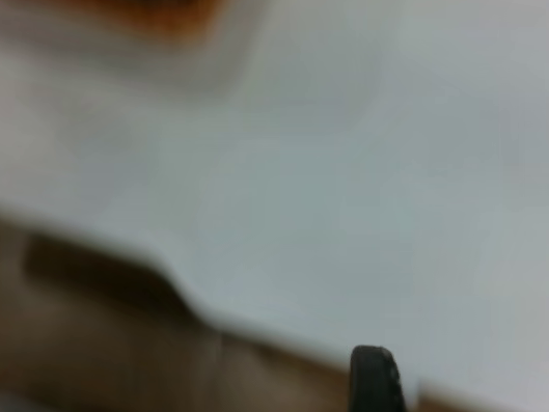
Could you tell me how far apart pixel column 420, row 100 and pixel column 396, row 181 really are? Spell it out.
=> Six centimetres
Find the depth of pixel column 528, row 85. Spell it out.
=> Forty-six centimetres
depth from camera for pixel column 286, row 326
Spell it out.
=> Forty-three centimetres
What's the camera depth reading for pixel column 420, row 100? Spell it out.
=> Forty-six centimetres
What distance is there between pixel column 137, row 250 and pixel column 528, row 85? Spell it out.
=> Thirty centimetres
